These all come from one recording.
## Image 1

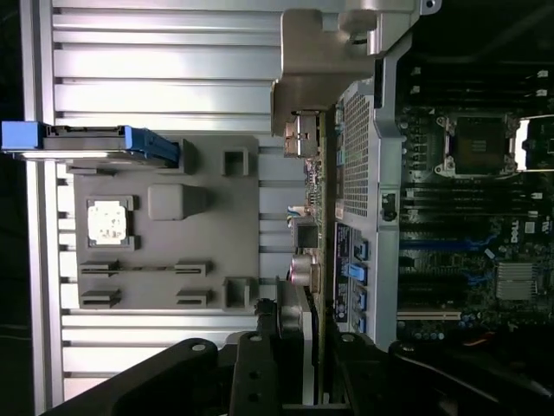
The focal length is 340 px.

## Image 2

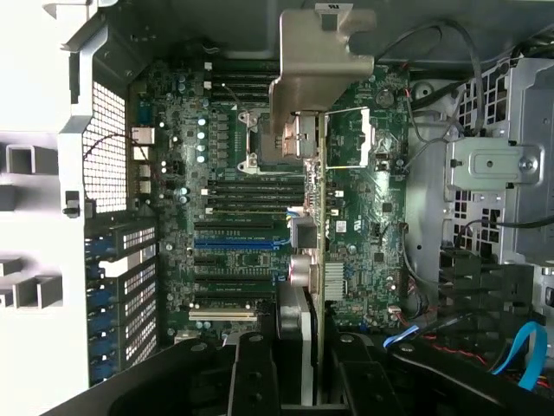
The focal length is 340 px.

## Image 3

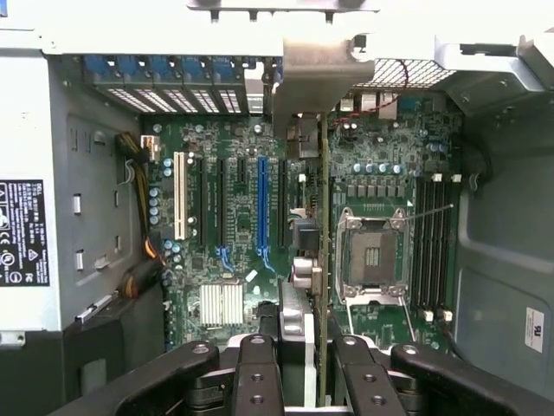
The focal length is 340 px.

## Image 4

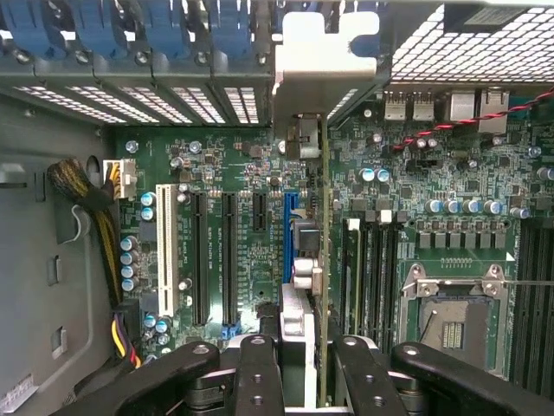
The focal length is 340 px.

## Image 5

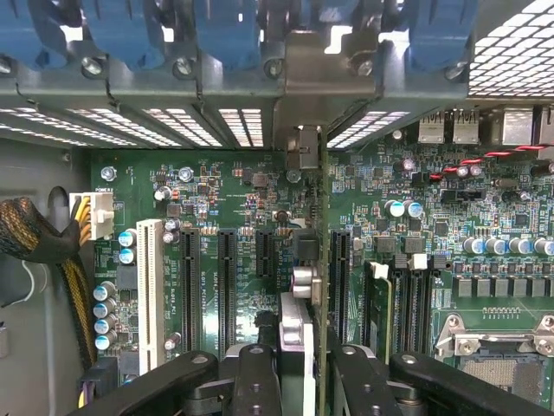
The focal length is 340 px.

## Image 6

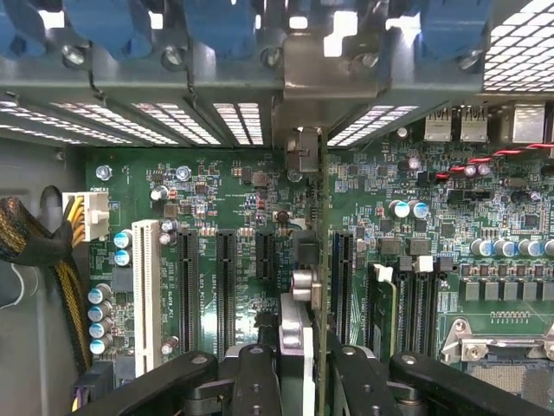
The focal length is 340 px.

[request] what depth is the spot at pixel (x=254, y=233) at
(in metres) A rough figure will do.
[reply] 0.18
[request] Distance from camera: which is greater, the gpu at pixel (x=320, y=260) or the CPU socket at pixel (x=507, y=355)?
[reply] CPU socket
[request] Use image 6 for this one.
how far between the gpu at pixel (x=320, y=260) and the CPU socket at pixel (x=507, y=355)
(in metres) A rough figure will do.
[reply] 0.15
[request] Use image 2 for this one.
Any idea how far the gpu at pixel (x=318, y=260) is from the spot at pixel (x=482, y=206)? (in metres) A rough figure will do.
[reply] 0.30
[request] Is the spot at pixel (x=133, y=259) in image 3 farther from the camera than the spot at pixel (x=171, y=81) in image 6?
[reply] yes
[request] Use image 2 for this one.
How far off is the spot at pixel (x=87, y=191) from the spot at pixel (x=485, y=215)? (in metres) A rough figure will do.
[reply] 0.38
